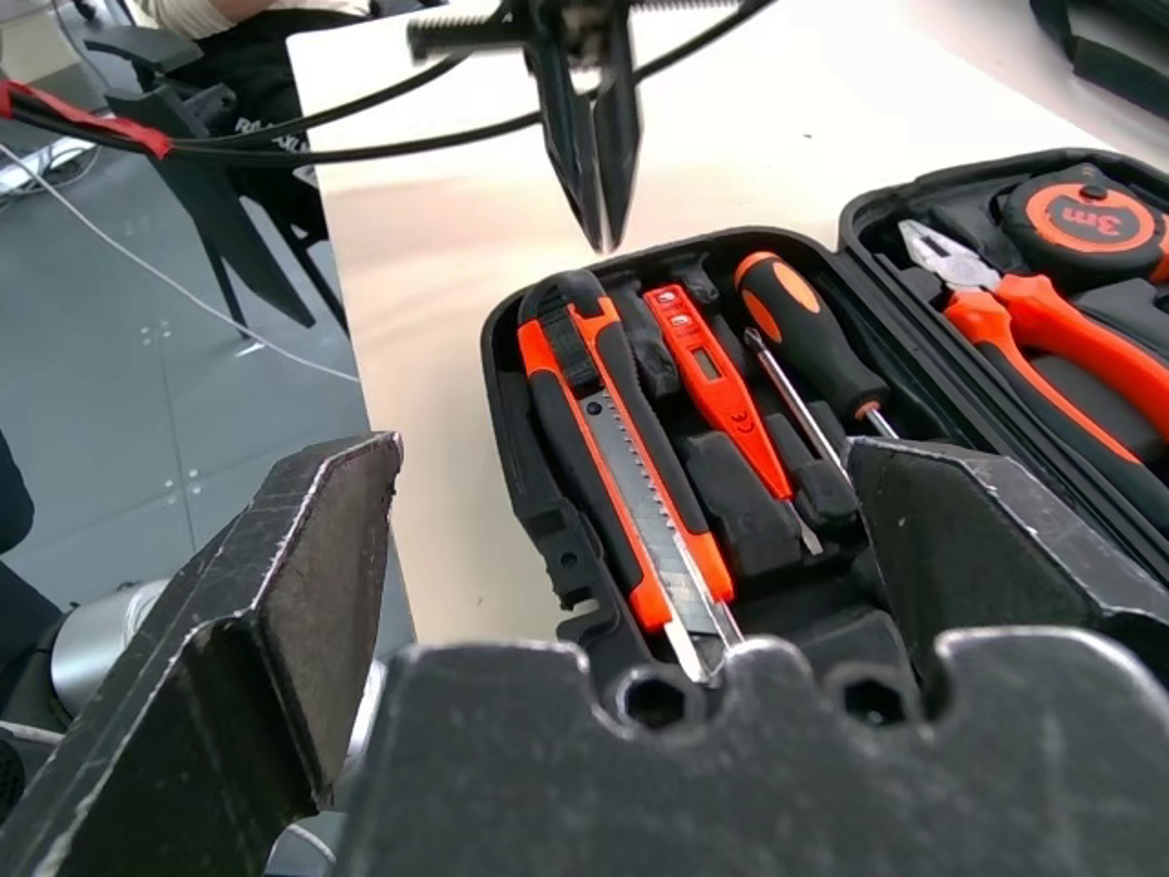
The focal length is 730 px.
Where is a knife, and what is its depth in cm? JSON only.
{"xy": [631, 496], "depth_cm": 22.0}
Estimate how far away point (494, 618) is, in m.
0.225
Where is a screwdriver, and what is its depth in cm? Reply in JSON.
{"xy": [811, 338], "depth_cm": 25.5}
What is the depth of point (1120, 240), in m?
0.273
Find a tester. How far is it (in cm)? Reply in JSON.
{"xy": [722, 393], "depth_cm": 24.7}
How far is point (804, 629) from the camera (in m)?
0.198
